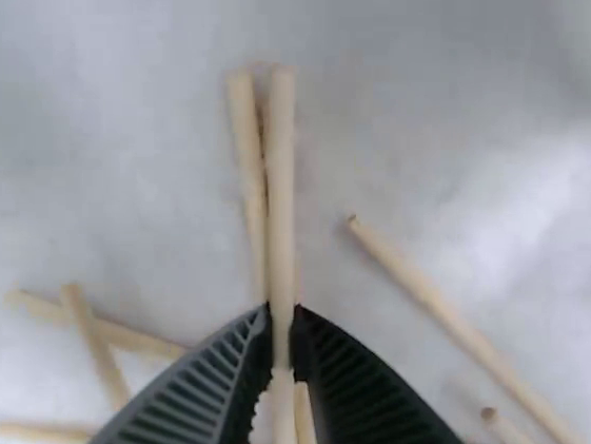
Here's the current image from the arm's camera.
3D distance between the spot at (554, 214) and the pale wooden chopstick at (279, 192) = 3in
depth of the pale wooden chopstick at (279, 192) = 5in
the spot at (404, 98) observed depth = 4in
viewer distance to the spot at (439, 177) = 5in
range to the spot at (498, 8) = 4in
